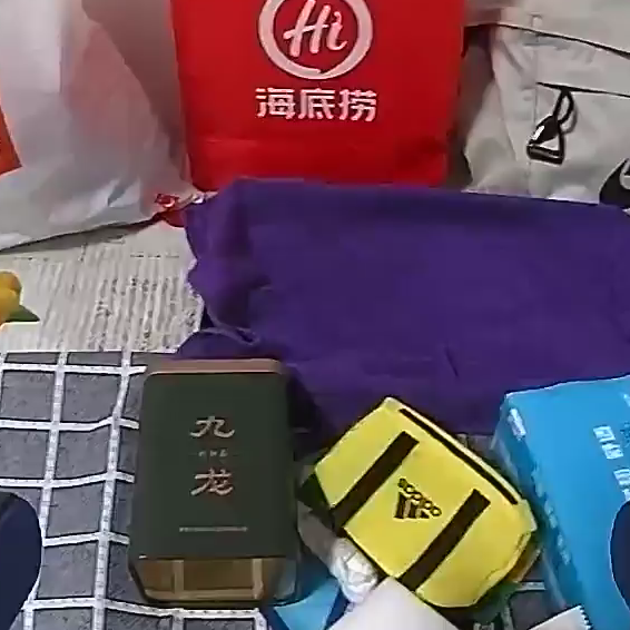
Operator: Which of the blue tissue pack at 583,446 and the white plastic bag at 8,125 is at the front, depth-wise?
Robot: blue tissue pack
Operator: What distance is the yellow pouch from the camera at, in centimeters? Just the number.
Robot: 32.7
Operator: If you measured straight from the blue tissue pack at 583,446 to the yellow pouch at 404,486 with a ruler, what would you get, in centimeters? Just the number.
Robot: 9.9
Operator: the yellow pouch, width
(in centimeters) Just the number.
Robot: 7.3
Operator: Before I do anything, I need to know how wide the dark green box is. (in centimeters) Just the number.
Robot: 7.5
